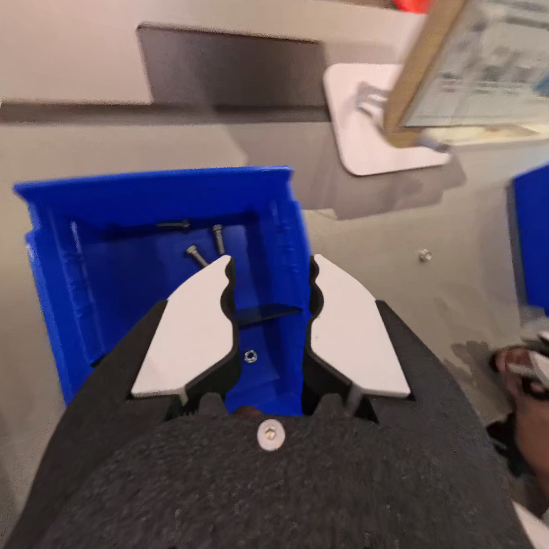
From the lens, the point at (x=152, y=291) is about 11 in away.
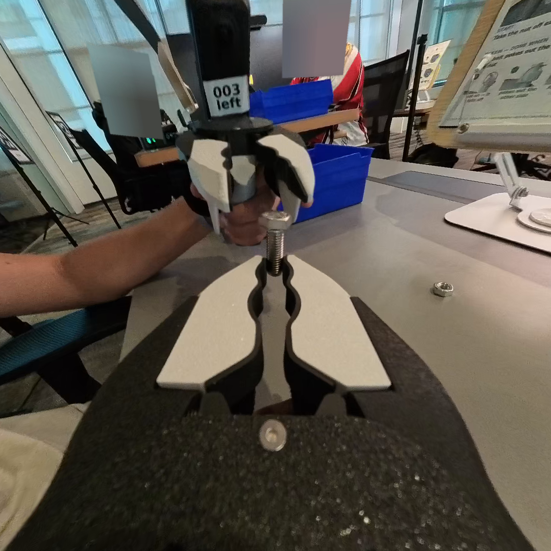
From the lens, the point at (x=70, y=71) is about 139 in away.
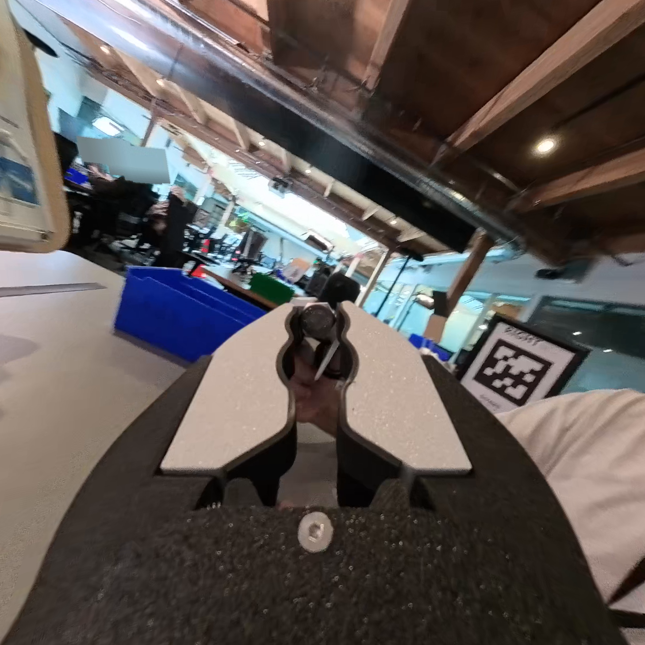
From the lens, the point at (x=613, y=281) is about 139 in away.
